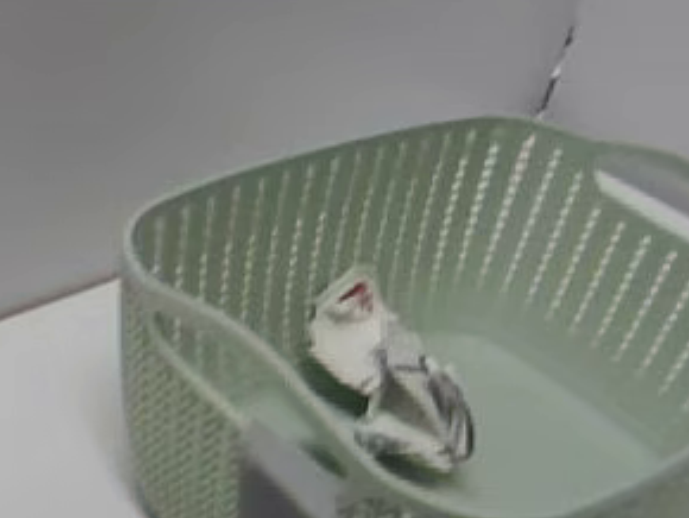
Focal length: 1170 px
Operator: depth of point (621, 452)
Report lengths in millimetres. Return JSON.
Robot: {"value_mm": 429}
Operator: distance camera the green basket @ (212, 345)
Report lengths in millimetres. Return JSON.
Robot: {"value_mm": 285}
Operator: Not the pixel distance, the real one: how far is point (333, 317) from the green basket @ (212, 345) (millimetres)? Return JSON.
Robot: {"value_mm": 131}
Operator: What's the distance from my viewpoint to the waste paper @ (393, 381) (millimetres)? Return JSON.
Robot: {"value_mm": 395}
Operator: What depth would a depth sensor at the camera report for point (668, 79) (millimetres)? Return JSON.
Robot: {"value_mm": 636}
